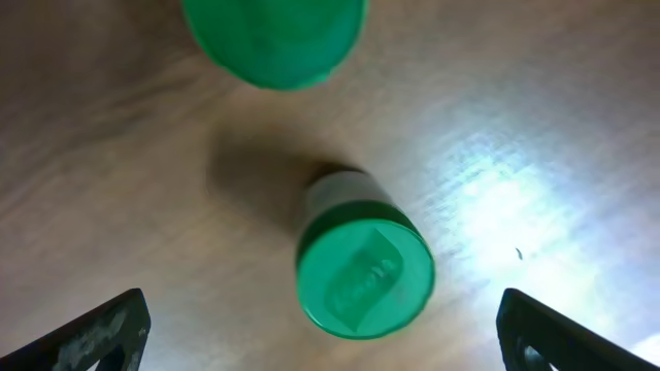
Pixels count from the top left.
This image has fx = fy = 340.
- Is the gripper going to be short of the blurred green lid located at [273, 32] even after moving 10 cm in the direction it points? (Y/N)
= N.
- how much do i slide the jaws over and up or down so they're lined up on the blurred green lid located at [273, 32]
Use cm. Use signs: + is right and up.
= (-2.0, +7.1)
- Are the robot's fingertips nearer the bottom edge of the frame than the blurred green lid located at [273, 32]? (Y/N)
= Y.
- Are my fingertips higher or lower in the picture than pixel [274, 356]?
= Higher.
